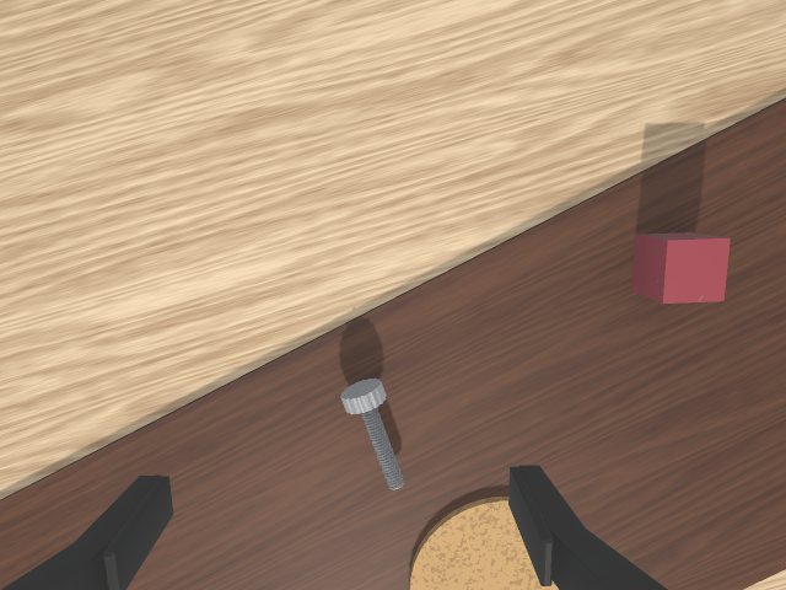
Input: How far off is the coaster at (475, 552) from the fingertips in each gripper direction? [inches]
Output: 2.2 in to the right, then 4.4 in down, then 4.9 in forward.
Input: The cube at (680, 267) — left of the gripper or not?
Output: No.
Input: Advance the TCP 7.2 in along its approach direction: would it remain short of the cube at (680, 267)?
Output: No.
Input: camera view, up or down, to get the fingers pointed at the cube at (680, 267)
Output: Up.
